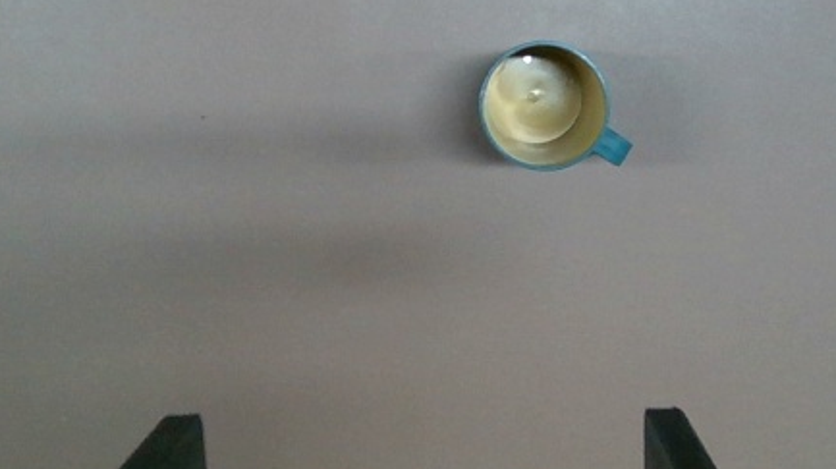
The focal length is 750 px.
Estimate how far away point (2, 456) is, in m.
0.611
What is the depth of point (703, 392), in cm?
59.8
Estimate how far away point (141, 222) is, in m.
0.585
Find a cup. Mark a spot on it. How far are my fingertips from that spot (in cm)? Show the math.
Where the fingertips would meet: at (428, 421), depth ≈ 16.4 cm
Cup: at (543, 103), depth ≈ 56.9 cm
Ahead = object depth - fingertip depth = 56.9 - 16.4 = 40.5 cm
Right of the fingertips ≈ 6.1 cm
Down from the fingertips ≈ -9.5 cm
Straight-line distance = sqrt(ahead^2 + right^2 + down^2) = sqrt(40.5^2 + 6.1^2 + (-9.5)^2) = 42.0 cm
